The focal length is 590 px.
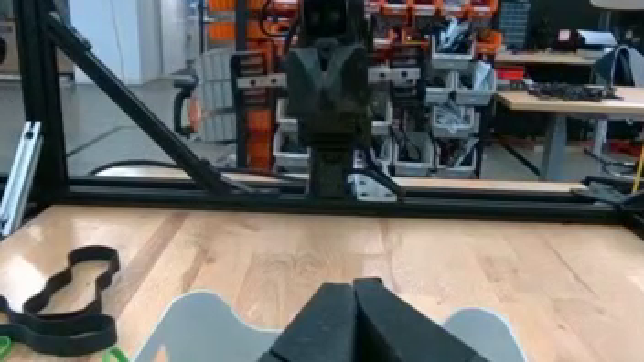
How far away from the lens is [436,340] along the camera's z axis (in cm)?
7.6

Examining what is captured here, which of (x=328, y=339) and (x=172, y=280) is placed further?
(x=172, y=280)

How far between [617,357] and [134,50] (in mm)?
5031

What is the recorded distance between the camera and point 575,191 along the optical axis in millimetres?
790

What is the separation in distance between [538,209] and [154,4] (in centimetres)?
484.5

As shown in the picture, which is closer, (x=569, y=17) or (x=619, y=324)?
(x=619, y=324)

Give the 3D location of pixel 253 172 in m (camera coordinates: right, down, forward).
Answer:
(-0.101, -0.012, 0.855)

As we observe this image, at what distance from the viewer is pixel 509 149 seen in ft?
11.486

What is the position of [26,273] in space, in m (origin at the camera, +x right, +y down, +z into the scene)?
(-0.280, 0.087, 0.540)

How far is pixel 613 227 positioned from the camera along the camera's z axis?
0.713 meters

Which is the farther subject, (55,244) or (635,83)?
(635,83)

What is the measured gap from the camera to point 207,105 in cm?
278.3

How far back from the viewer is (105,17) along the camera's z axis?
4952mm

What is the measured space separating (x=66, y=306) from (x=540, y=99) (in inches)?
83.87

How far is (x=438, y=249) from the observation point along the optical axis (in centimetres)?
63.4

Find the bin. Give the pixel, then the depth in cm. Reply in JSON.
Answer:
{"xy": [194, 348], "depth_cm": 34.4}

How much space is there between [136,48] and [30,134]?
4.564m

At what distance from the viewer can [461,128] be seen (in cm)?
222.8
